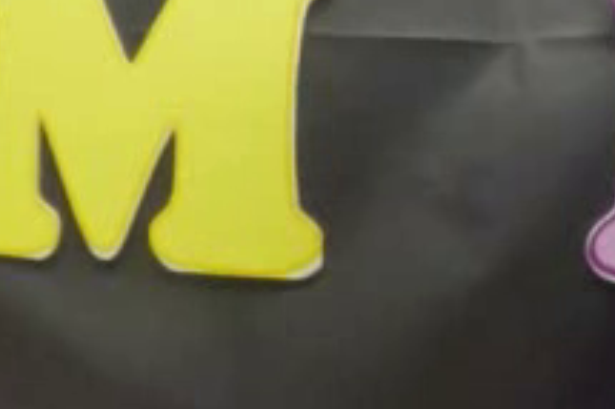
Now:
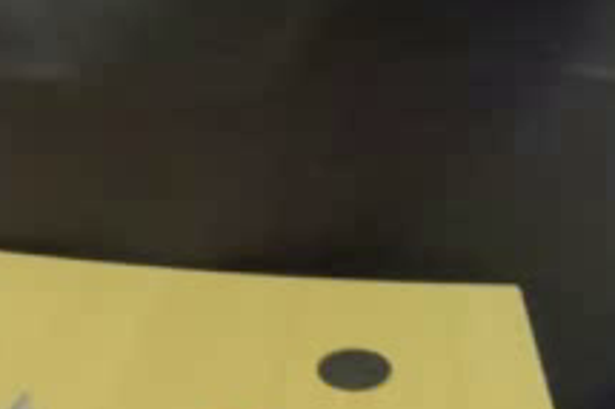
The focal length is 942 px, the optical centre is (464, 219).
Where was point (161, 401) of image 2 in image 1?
out of view
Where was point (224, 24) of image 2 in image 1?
out of view
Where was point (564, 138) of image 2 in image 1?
out of view
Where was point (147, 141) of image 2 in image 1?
out of view
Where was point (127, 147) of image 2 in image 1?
out of view
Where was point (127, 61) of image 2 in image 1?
out of view
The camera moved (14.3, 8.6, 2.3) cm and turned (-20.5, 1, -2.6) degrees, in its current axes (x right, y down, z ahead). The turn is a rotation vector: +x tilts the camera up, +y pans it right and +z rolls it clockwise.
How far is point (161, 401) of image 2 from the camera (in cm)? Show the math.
Same point in image 1: out of view, so can't triangulate
Depth by eye ~ 62.1 cm
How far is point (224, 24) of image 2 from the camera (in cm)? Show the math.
Same point in image 1: out of view, so can't triangulate
Depth by eye ~ 72.1 cm
